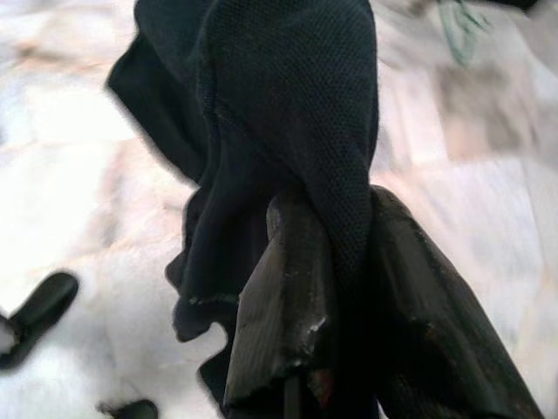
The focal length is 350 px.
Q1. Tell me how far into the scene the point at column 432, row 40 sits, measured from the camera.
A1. 93.6 cm

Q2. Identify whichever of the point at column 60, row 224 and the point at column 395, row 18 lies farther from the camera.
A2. The point at column 395, row 18

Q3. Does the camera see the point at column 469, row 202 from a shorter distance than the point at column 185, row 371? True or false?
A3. False

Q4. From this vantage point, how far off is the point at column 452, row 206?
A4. 81.6 cm

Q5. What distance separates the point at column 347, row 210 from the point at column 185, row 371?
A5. 64.6 cm

